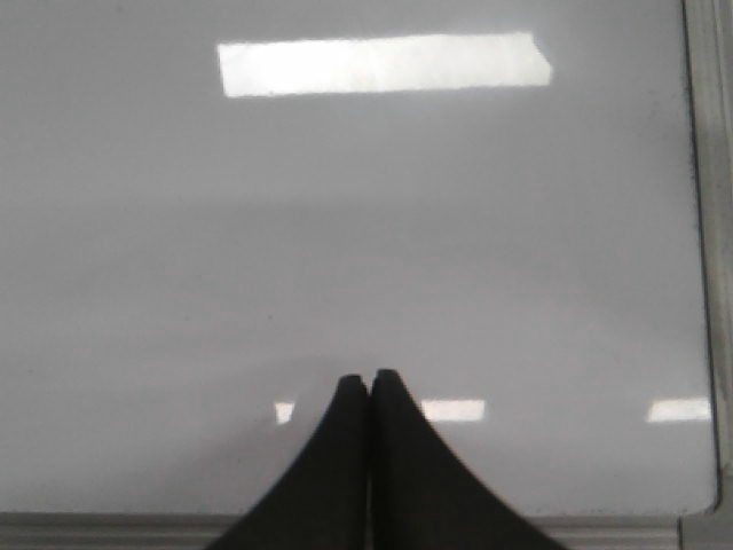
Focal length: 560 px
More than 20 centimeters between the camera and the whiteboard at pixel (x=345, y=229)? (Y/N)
N.
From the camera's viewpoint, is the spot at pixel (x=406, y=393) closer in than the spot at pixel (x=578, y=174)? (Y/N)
Y.
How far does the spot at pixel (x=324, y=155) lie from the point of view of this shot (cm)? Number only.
16.8
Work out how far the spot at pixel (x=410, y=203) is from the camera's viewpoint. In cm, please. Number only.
16.8
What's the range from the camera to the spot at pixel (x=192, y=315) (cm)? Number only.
16.1
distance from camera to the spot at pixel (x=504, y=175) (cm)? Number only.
17.0
